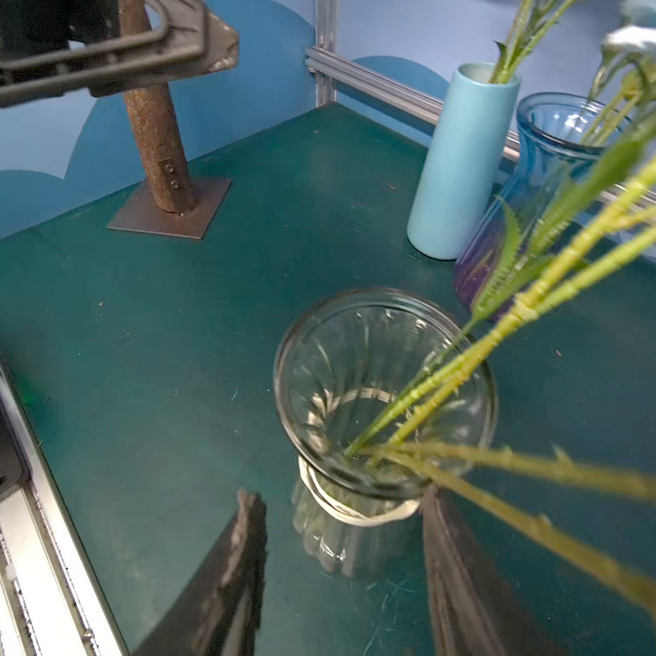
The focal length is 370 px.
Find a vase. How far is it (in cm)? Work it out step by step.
Position in the image: (465, 151)
Opposite edges: (428, 151), (496, 170)
Span in the image = √((496 − 428)² + (170 − 151)²) = 71 px
Actual span ≈ 8.2 cm
Distance = focal length × actual span ÷ span in the image = 370 × 8.2 ÷ 71 = 42.7 cm
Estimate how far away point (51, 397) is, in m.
0.39
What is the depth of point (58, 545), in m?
0.31
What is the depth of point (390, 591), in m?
0.29
